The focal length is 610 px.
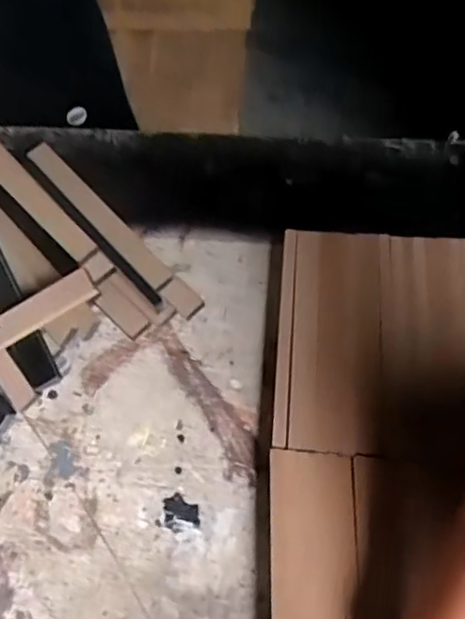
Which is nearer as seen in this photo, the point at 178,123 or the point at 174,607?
the point at 174,607

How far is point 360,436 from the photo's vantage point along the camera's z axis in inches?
16.65

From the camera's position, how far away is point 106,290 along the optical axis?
18.86 inches

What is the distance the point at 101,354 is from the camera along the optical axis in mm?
471

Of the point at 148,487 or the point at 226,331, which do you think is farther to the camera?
the point at 226,331

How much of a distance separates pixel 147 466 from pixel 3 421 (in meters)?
0.110

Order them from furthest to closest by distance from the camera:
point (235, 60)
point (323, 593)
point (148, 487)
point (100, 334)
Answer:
point (235, 60), point (100, 334), point (148, 487), point (323, 593)

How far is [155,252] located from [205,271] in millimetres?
45

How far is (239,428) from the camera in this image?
1.466ft

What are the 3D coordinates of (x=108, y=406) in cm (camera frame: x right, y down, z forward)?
(-9.3, 7.3, 45.5)

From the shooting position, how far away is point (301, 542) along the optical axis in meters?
0.402

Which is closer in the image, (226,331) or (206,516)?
(206,516)

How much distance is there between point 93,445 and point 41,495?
0.049 m

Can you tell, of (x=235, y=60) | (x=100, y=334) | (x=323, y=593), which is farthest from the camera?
(x=235, y=60)

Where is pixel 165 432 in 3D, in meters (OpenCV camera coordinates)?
(-0.050, 0.091, 0.447)

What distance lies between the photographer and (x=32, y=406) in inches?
17.82

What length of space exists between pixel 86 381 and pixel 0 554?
0.436ft

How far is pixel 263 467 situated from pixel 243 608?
0.305 ft

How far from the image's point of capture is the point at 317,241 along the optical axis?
0.487 metres

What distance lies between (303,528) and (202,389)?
12.4 centimetres

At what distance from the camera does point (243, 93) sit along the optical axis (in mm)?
1477

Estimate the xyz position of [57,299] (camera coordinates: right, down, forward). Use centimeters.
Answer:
(-12.8, -0.7, 44.2)

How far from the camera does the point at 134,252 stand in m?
0.490
